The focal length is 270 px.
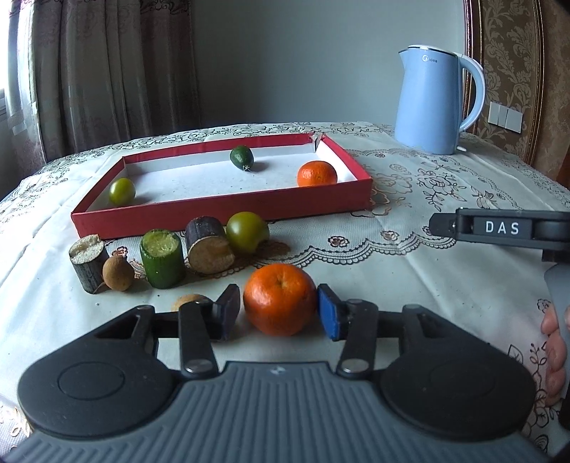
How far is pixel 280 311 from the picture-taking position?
0.438 feet

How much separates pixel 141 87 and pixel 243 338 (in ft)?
3.298

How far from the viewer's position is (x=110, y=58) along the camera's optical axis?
636 millimetres

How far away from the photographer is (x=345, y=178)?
0.319m

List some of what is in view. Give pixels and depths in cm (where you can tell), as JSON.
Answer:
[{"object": "orange mandarin", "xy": [279, 299], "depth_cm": 13.4}, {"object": "brown longan", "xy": [117, 273], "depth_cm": 16.7}, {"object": "green tomato-like fruit", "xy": [246, 231], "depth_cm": 19.9}, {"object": "dark green fruit", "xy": [242, 157], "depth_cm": 34.7}, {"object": "blue electric kettle", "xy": [433, 101], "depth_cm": 42.5}, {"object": "red tray", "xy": [221, 213]}]

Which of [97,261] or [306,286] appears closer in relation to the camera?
[306,286]

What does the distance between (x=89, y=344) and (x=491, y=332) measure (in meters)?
0.223

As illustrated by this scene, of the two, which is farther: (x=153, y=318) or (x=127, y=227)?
(x=127, y=227)

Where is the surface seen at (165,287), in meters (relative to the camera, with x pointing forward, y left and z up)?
(0.180, 0.082, -0.046)

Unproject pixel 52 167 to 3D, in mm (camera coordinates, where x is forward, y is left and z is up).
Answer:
(454, 539, 139)

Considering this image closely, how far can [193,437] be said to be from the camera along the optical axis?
1.48 inches

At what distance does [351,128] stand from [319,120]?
540 millimetres

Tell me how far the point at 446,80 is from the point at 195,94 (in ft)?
3.738

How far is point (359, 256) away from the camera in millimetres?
211

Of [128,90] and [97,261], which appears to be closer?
[97,261]

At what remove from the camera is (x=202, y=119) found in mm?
1250

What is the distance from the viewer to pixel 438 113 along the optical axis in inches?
16.99

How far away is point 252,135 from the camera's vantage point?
1.740ft
